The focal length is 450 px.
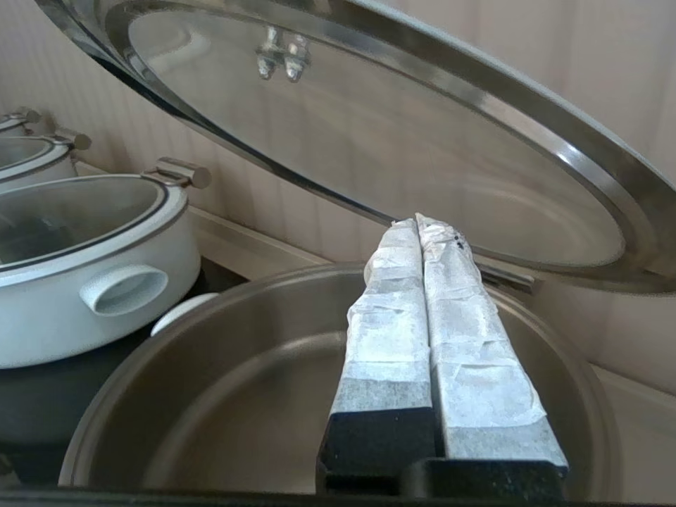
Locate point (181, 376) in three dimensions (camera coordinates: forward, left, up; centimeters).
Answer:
(37.2, 12.3, -9.8)

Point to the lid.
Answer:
(382, 141)

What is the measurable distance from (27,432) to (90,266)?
15.9 centimetres

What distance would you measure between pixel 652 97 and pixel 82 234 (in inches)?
27.81

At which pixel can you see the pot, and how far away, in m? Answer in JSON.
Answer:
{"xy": [247, 394], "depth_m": 0.404}

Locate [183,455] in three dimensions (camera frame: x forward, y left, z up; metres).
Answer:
(0.355, 0.117, -0.154)

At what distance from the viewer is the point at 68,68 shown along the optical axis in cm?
97.6

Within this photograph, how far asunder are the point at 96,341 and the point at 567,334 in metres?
0.49

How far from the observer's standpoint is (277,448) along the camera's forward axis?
0.37m

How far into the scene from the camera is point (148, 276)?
1.716 feet

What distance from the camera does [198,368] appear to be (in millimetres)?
386

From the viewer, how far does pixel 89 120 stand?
3.308 feet

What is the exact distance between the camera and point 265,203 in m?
0.69

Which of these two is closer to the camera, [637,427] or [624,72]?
[624,72]

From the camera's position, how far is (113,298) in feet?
1.64

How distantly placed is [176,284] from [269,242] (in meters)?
0.17

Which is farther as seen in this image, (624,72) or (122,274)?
(122,274)

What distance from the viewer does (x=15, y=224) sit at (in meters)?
0.66

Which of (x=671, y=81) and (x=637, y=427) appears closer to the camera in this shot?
(x=671, y=81)
